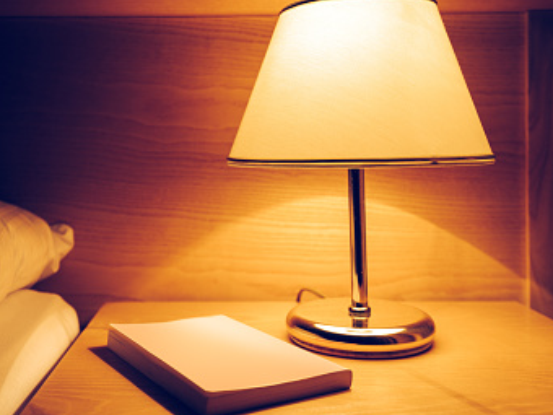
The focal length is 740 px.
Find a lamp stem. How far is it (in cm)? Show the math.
Pixel: (358, 246)
Edges: (357, 170), (361, 324)
Apparent size = √((361 − 357)² + (324 − 170)²) = 154 px
Actual size ≈ 17.1 cm
Distance = focal length × actual size ÷ apparent size = 740 × 17.1 ÷ 154 = 82.2 cm
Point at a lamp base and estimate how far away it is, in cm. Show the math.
Pixel: (360, 331)
Edges: (287, 324), (435, 334)
Apparent size = √((435 − 287)² + (334 − 324)²) = 148 px
Actual size ≈ 15.5 cm
Distance = focal length × actual size ÷ apparent size = 740 × 15.5 ÷ 148 = 77.5 cm
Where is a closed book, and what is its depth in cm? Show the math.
Pixel: (223, 365)
Edges: (109, 345), (350, 384)
Apparent size = √((350 − 109)² + (384 − 345)²) = 244 px
Actual size ≈ 22.7 cm
Distance = focal length × actual size ÷ apparent size = 740 × 22.7 ÷ 244 = 68.8 cm
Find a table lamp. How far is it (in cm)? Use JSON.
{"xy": [358, 126], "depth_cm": 68.1}
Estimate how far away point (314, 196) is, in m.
0.995
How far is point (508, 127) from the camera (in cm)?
97.6
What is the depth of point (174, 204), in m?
1.005
